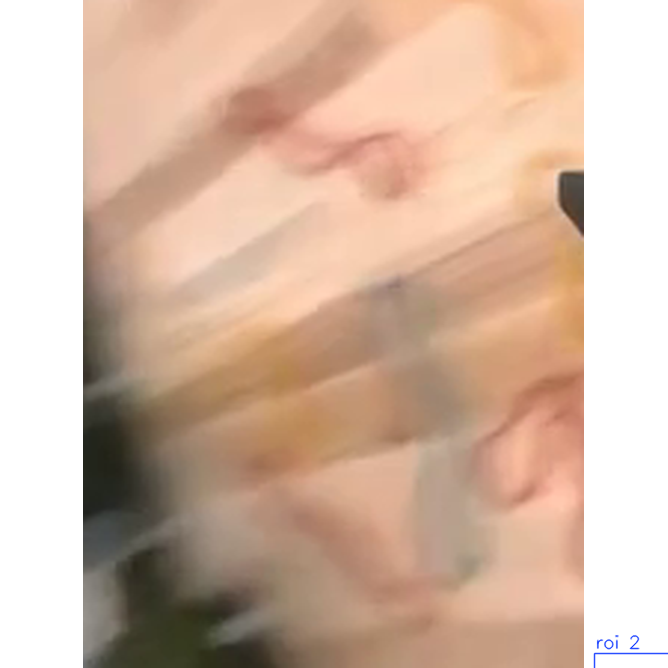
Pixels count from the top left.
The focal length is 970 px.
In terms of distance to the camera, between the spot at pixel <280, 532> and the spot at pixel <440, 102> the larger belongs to the spot at pixel <280, 532>.
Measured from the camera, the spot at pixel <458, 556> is 487 mm away.
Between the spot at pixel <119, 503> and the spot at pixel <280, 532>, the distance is 174 mm.
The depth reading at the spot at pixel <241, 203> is 556 mm.
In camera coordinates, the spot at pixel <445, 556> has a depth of 494 mm.
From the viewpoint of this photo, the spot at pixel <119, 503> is 731 mm away.
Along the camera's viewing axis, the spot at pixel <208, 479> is 653 mm out.
